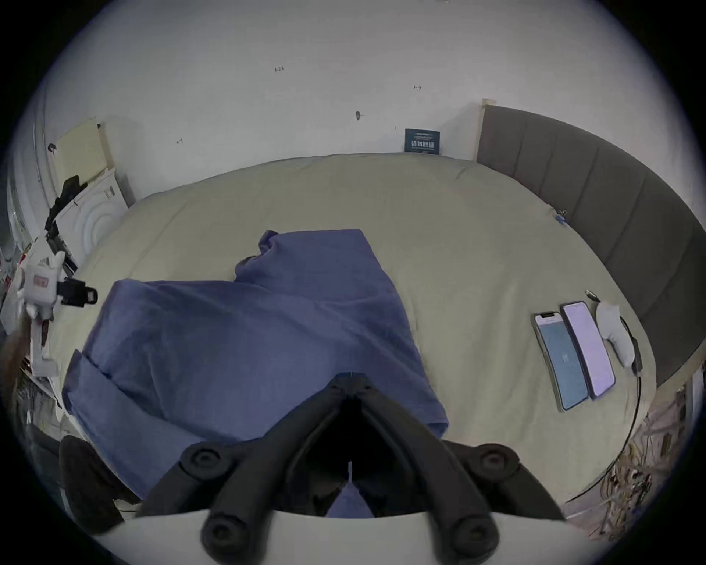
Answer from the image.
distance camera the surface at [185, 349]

167 mm

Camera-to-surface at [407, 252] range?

311 mm

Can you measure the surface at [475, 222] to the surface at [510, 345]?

266 mm

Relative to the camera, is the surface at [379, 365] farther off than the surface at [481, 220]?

No

